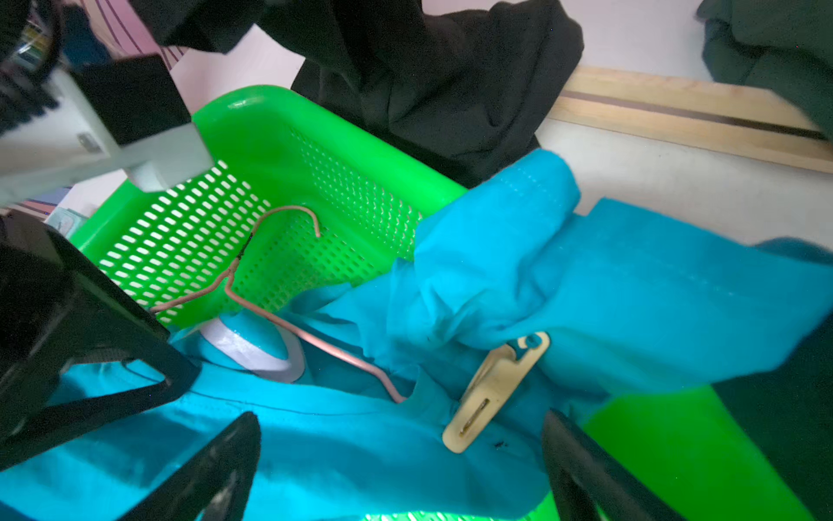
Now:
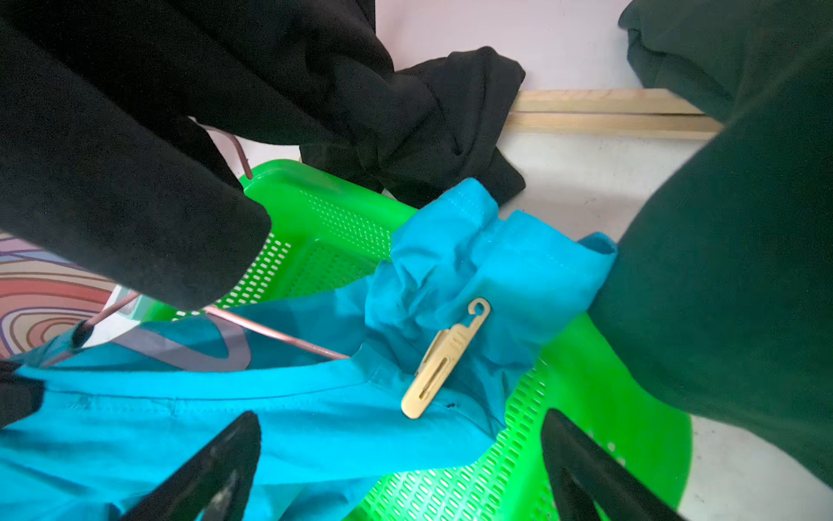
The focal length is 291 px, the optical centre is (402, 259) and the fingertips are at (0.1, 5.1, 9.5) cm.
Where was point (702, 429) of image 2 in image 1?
out of view
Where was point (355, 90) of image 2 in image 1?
[383, 13]
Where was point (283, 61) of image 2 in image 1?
out of view
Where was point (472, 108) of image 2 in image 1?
[520, 71]
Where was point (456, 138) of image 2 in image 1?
[494, 106]
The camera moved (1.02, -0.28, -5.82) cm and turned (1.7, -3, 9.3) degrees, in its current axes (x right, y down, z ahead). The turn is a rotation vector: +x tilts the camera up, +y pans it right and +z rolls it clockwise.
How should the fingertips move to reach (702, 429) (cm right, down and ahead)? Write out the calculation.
Match in image 1: out of view, so can't triangulate
Depth by eye ≈ 19.6 cm
Right of the camera ≈ 20.3 cm
Down from the camera ≈ 10.6 cm
From the fingertips = (right, down, depth) - fingertips = (20.3, 10.6, 19.6) - (0.1, 5.1, 9.5) = (20.2, 5.5, 10.1) cm
Is that point where the fingertips would close? no
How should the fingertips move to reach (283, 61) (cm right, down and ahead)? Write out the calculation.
Match in image 1: out of view, so can't triangulate
Depth by eye ≈ 18.5 cm
Right of the camera ≈ -7.6 cm
Down from the camera ≈ -11.8 cm
From the fingertips = (right, down, depth) - fingertips = (-7.6, -11.8, 18.5) - (0.1, 5.1, 9.5) = (-7.7, -16.9, 9.0) cm
Is that point where the fingertips would close? no
